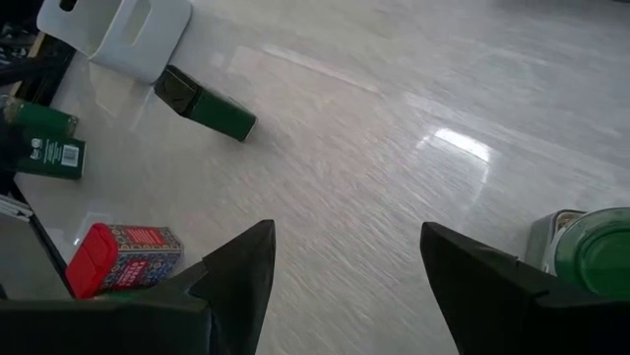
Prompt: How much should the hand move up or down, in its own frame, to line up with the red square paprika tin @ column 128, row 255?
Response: 4.5 in down.

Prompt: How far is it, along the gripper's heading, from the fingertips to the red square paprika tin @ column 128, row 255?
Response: 6.1 in.

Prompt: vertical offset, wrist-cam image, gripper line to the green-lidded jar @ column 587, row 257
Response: 0.4 in down.

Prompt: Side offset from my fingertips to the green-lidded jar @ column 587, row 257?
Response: 3.4 in right.

